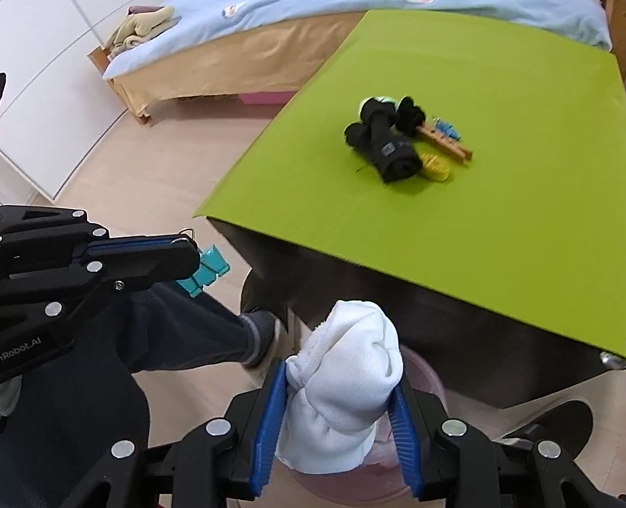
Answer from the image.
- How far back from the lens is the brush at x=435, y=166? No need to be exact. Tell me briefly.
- 0.25 m, roughly.
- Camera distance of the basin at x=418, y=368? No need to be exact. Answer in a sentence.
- It's about 0.35 m away.
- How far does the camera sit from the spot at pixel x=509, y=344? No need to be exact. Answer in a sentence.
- It's 0.22 m away.
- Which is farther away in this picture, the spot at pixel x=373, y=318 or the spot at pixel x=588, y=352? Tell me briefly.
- The spot at pixel x=588, y=352.
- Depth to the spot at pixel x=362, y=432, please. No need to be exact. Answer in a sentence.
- The spot at pixel x=362, y=432 sits about 0.10 m away.
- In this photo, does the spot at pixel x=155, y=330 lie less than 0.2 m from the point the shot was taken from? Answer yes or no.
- No
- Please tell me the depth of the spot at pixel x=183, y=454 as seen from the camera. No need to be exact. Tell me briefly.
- 0.06 m or so.
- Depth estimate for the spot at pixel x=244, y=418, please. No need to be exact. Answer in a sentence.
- That's 0.08 m.
